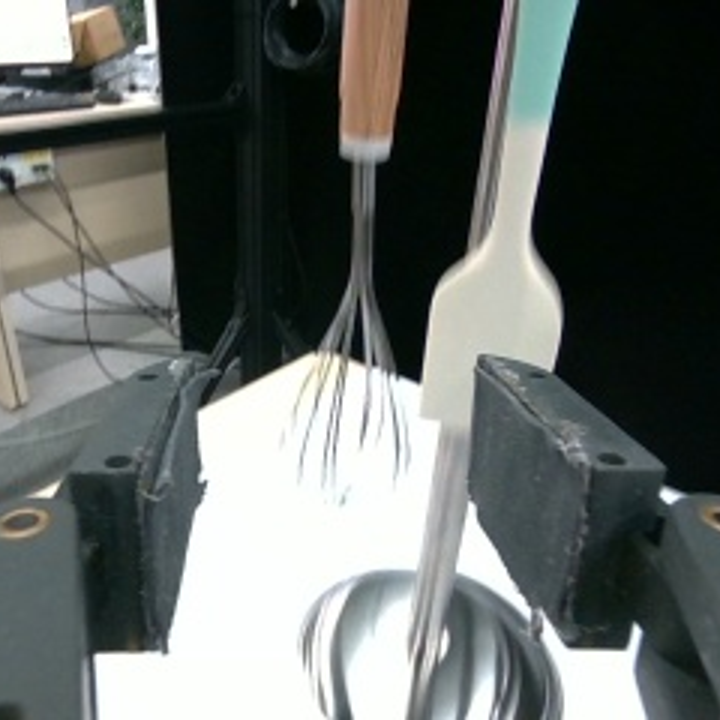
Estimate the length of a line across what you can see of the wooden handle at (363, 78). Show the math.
Actual span ≈ 1.8 cm
Edge pixels: (340, 77), (400, 82)
Span in the image = sqrt((400 - 340)^2 + (82 - 77)^2) = 60 px
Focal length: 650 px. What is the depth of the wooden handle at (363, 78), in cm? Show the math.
Distance = focal length * actual span / span in the image = 650 * 1.8 / 60 = 19.5 cm
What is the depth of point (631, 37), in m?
0.942
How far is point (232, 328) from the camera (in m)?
1.563
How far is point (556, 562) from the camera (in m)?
0.077
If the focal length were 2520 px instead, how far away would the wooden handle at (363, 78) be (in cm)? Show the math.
Distance = focal length * actual span / span in the image = 2520 * 1.8 / 60 = 75.6 cm
